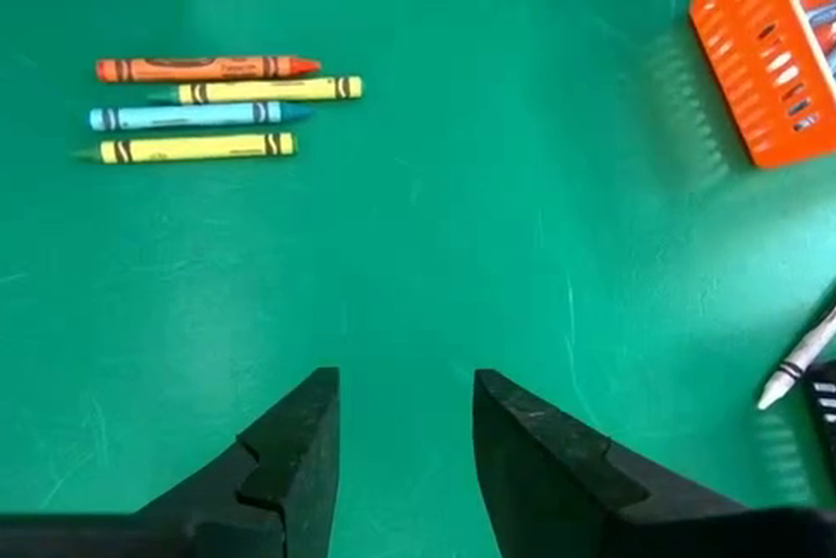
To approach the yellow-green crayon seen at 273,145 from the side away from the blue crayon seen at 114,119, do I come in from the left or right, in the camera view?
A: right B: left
A
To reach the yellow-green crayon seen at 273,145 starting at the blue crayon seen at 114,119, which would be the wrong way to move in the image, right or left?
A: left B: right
A
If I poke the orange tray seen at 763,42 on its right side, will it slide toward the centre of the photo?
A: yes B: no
A
